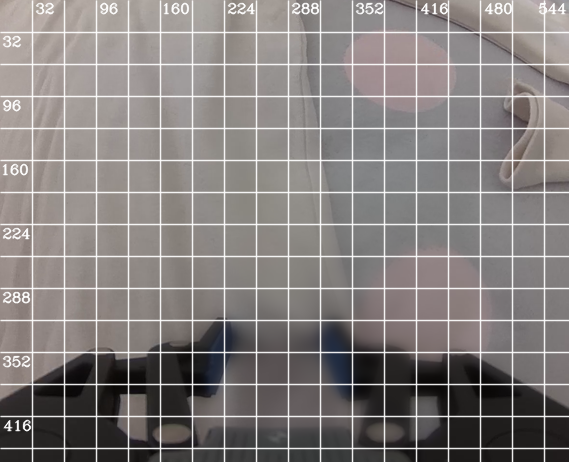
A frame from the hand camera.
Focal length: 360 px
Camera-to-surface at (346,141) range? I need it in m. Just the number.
0.194

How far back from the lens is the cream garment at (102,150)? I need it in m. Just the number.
0.202

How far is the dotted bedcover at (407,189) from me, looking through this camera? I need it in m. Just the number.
0.184

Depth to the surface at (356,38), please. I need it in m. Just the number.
0.216

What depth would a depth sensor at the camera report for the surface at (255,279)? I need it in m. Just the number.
0.176

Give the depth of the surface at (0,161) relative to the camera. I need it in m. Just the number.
0.208

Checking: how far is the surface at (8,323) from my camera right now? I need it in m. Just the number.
0.176

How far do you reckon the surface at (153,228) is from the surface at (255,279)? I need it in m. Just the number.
0.062

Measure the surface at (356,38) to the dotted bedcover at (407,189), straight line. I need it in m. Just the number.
0.111

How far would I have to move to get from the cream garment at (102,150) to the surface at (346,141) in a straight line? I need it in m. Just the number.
0.146

